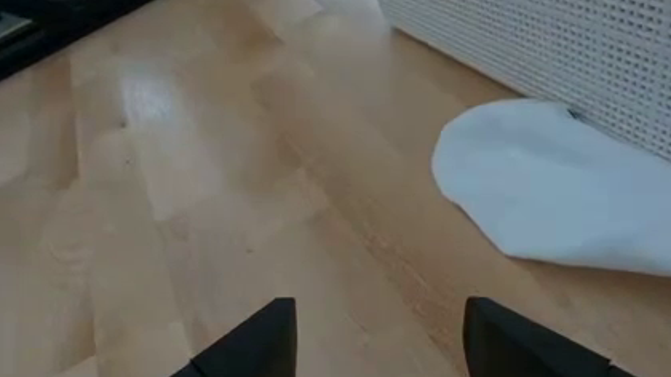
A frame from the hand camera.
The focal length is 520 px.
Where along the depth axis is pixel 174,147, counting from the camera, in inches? 13.3 inches
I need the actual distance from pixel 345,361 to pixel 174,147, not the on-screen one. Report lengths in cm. 20.5 centimeters
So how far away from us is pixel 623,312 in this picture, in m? 0.170 meters
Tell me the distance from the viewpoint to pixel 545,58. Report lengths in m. 0.235 meters
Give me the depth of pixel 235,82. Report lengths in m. 0.377 meters
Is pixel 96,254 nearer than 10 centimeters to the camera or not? no
